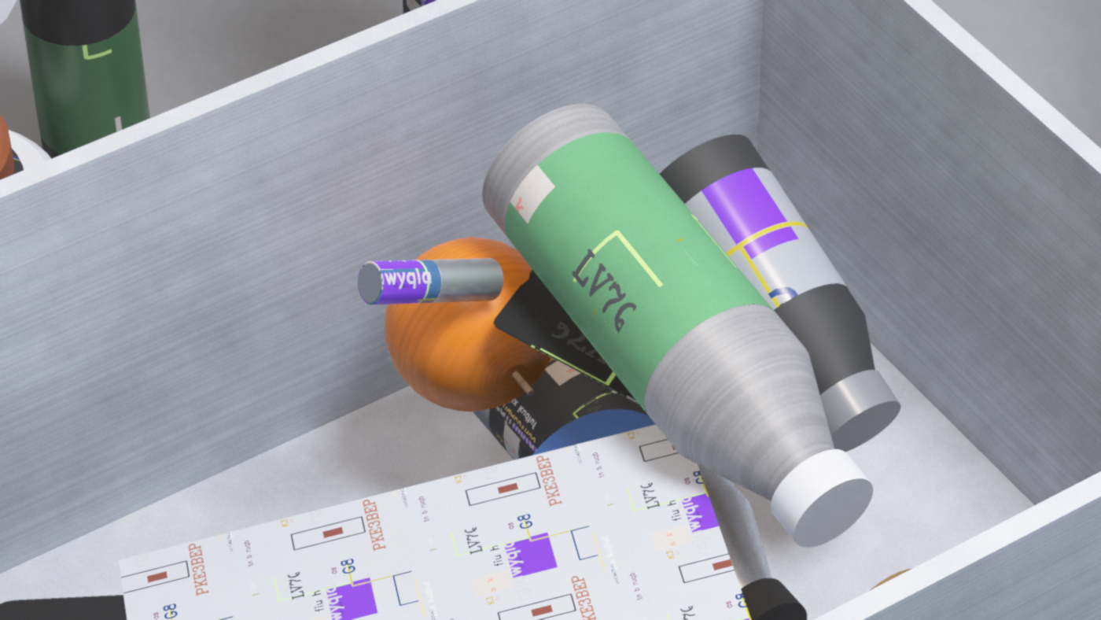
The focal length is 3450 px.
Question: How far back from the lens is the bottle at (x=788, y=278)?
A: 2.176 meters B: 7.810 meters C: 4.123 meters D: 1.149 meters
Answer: D

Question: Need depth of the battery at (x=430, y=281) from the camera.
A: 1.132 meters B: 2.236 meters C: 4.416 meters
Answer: A

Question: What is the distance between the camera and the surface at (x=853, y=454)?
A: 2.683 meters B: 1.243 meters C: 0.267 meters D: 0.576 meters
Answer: B

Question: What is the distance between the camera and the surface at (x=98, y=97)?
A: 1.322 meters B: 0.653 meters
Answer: A

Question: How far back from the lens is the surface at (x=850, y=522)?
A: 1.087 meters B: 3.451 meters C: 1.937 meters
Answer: A

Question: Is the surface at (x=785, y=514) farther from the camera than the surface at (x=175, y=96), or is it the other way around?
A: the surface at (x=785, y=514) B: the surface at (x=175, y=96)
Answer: B

